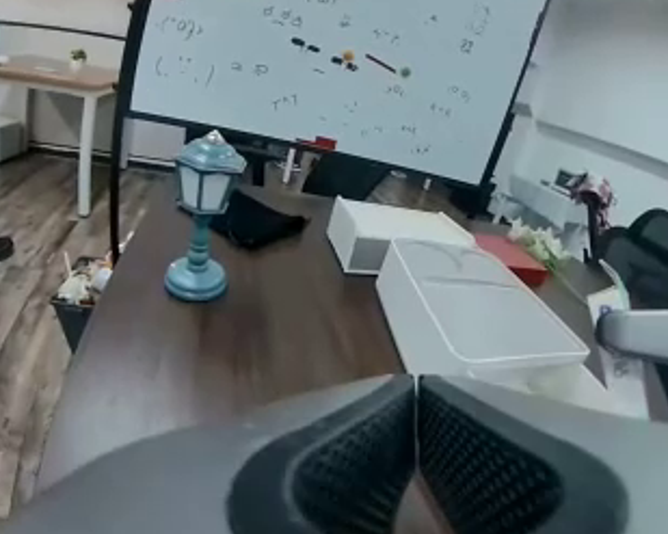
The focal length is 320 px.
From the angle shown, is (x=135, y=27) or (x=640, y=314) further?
(x=135, y=27)

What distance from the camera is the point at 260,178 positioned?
1.51 m

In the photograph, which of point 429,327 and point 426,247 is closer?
point 429,327

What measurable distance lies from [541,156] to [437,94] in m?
3.17

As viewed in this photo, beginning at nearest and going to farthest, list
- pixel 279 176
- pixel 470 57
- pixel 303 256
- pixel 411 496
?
pixel 411 496 → pixel 303 256 → pixel 470 57 → pixel 279 176

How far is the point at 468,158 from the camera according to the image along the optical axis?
106.3 cm

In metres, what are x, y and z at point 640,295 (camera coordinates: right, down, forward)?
(0.977, 0.134, 0.778)

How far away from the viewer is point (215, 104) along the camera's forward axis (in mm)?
805

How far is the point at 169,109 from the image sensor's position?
78.4 centimetres

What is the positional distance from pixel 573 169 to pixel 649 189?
878 millimetres

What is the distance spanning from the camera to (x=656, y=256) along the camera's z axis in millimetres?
767

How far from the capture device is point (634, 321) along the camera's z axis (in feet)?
0.44

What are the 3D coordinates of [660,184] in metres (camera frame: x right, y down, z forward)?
(2.923, -0.652, 1.968)

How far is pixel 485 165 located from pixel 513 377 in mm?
1010

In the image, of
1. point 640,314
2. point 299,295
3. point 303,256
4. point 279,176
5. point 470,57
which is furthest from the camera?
point 279,176

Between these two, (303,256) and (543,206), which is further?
(543,206)

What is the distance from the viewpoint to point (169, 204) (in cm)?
59.2

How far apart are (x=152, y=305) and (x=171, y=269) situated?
0.05 meters

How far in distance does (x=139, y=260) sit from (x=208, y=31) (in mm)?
633

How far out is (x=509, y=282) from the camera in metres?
0.45

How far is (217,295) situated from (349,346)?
173 millimetres

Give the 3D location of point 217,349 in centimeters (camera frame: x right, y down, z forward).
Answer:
(-12.3, 8.7, 34.8)

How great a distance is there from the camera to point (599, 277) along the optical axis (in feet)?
2.66
